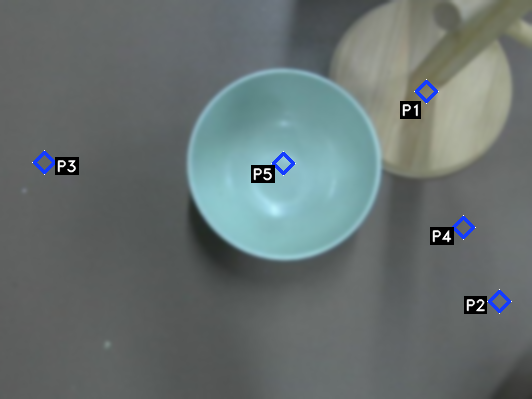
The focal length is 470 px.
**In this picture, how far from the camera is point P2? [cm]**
around 37.4 centimeters

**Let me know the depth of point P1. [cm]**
around 35.8 centimeters

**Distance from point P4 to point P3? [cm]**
around 34.1 centimeters

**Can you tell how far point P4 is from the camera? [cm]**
around 37.9 centimeters

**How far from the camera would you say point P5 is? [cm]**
around 37.4 centimeters

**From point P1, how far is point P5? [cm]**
around 12.2 centimeters

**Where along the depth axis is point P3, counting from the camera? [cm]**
around 38.6 centimeters

